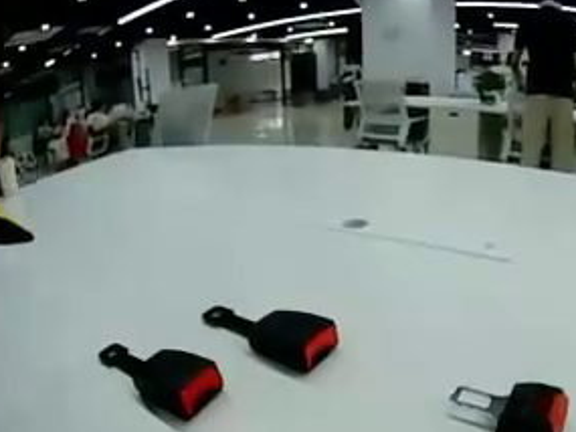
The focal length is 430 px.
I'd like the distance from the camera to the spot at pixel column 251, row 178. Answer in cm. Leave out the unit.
111.4
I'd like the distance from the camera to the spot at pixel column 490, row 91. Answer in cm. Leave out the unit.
334.5
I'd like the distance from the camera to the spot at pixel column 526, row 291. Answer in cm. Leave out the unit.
43.4
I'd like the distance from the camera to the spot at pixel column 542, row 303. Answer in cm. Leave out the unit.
40.2
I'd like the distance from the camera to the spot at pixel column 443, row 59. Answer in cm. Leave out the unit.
495.1
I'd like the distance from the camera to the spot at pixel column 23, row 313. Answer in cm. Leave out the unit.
53.1
